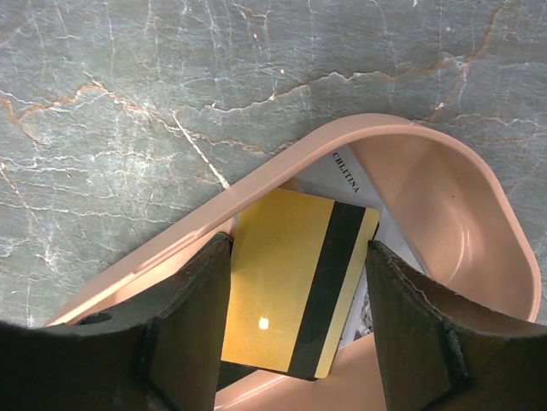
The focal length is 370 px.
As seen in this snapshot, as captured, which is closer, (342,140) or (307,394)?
(342,140)

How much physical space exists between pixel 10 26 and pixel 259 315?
14.3 centimetres

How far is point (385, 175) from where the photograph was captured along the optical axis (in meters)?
0.14

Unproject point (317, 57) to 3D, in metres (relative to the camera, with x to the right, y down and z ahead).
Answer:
(0.016, -0.053, 0.133)

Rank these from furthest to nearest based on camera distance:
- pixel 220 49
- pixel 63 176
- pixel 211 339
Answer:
pixel 63 176 → pixel 220 49 → pixel 211 339

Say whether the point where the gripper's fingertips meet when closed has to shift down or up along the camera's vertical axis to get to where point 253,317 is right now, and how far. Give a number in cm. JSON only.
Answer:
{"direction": "down", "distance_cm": 3.1}

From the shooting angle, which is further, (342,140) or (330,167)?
(330,167)

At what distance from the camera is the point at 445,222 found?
0.15 metres

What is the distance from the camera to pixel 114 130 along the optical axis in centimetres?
15.0

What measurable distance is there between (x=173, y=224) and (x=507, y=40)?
147mm

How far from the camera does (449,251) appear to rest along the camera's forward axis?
152mm

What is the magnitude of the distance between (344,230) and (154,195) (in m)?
0.08

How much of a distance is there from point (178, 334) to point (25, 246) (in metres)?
0.12

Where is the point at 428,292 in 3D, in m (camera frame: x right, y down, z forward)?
(0.039, 0.022, 0.089)

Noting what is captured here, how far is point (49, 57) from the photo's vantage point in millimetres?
142

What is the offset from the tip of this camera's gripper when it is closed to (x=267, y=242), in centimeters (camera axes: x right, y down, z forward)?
(-1.3, -0.2, 0.3)

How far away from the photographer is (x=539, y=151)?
0.14 metres

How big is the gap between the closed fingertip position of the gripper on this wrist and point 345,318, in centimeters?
4.0

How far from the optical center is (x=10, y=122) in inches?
6.00

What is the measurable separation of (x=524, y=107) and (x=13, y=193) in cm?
20.9

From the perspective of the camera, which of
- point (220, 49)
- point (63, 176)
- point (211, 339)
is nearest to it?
point (211, 339)

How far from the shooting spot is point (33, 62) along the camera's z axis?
5.63 inches

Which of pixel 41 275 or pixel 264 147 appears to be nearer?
pixel 264 147

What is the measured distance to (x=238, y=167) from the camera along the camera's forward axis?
0.15m

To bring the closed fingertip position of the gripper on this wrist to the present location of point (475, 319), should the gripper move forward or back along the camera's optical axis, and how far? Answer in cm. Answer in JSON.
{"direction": "back", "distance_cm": 8.0}

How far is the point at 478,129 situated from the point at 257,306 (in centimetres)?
11.5

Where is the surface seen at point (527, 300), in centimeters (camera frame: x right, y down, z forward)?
(9.7, 3.6, 13.2)
